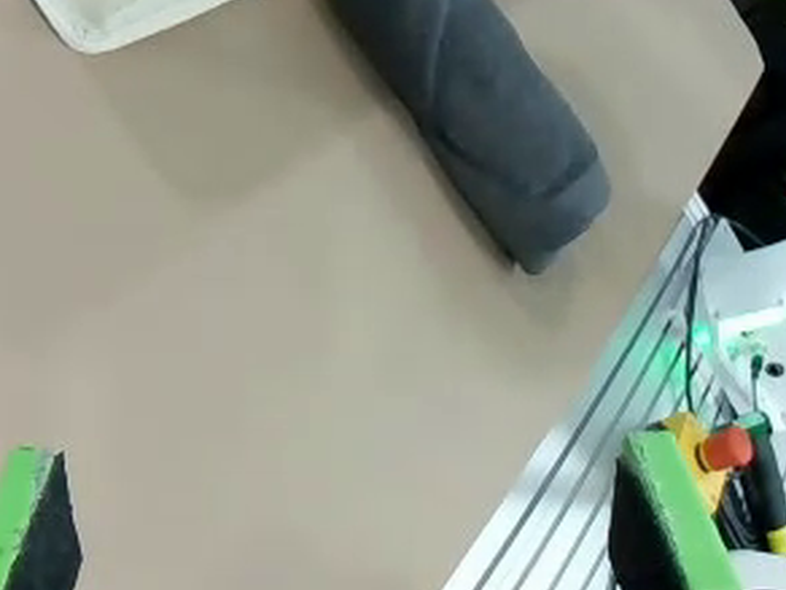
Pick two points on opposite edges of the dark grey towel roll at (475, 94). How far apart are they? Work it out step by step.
Physical span ≈ 8.0 cm
Opposite edges: (421, 133), (531, 56)
Span in pixels = √((531 - 421)² + (133 - 56)²) = 134 px
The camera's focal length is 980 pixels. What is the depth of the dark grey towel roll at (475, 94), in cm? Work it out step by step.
Depth = focal length · physical span / span in pixels = 980 · 8.0 / 134 = 58.5 cm
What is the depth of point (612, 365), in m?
0.905
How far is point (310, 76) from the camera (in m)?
0.547
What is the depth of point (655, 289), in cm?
100.7
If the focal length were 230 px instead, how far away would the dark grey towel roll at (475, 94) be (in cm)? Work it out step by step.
Depth = focal length · physical span / span in pixels = 230 · 8.0 / 134 = 13.7 cm
